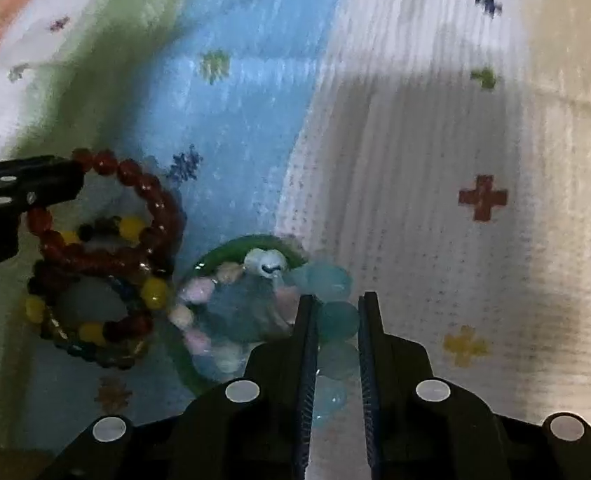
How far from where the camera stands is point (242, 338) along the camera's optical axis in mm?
166

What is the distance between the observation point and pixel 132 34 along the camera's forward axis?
0.833 feet

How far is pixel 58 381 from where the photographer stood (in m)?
0.19

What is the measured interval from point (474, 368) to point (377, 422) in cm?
8.7

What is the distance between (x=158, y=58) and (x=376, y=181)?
0.521ft

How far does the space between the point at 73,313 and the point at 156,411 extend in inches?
2.66

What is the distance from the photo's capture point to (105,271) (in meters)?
0.18

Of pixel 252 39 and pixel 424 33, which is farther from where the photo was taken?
pixel 252 39

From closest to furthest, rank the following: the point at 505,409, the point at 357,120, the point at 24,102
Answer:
the point at 505,409, the point at 357,120, the point at 24,102

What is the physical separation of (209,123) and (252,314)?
0.330 ft

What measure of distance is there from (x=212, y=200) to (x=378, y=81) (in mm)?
95

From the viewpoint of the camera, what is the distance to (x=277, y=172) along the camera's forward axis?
189 millimetres

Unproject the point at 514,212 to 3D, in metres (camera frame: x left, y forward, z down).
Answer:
(-0.086, 0.154, -0.010)

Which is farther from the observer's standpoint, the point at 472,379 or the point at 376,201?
the point at 376,201

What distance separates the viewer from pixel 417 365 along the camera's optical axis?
0.09m

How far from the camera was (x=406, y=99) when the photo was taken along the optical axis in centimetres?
18.3

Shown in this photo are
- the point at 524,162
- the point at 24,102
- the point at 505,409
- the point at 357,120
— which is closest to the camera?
the point at 505,409

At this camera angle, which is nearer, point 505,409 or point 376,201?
point 505,409

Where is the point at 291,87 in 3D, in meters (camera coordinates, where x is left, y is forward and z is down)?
(0.003, 0.202, -0.074)

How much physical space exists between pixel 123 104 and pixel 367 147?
14.9 cm

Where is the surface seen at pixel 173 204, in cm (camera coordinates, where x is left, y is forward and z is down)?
(5.8, 19.9, -1.6)

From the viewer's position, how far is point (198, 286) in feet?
0.57

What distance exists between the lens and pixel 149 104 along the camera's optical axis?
0.23m
